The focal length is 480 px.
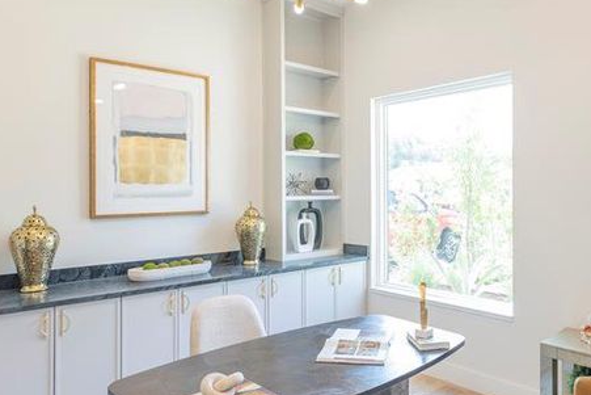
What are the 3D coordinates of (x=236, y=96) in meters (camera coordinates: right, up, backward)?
(-0.45, 0.85, -4.12)

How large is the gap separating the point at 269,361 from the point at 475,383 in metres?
1.94

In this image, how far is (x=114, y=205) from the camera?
3.56m

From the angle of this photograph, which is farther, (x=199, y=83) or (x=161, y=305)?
(x=199, y=83)

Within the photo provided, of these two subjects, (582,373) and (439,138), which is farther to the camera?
(439,138)

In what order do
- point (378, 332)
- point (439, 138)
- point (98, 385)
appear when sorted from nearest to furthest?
point (378, 332)
point (98, 385)
point (439, 138)

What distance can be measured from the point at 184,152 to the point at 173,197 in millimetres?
349

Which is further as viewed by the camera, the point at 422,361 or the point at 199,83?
the point at 199,83

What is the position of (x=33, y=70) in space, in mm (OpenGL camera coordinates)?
(-1580, 799, -3271)

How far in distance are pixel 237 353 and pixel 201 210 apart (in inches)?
73.4

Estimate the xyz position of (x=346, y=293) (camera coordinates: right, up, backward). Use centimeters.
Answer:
(48, -82, -411)

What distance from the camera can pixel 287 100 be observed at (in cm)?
431

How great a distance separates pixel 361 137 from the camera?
4.17 meters

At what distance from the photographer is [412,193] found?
3936 mm

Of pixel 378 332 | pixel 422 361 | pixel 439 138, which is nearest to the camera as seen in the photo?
pixel 422 361

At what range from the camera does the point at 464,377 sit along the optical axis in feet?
11.0

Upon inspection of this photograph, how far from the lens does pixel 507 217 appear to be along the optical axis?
3193 mm

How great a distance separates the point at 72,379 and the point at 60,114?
1.63 meters

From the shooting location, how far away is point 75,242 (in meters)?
3.44

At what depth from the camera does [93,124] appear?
136 inches

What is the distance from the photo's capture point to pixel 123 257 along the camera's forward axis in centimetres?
362

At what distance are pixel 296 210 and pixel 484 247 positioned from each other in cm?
172

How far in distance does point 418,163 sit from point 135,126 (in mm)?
2170
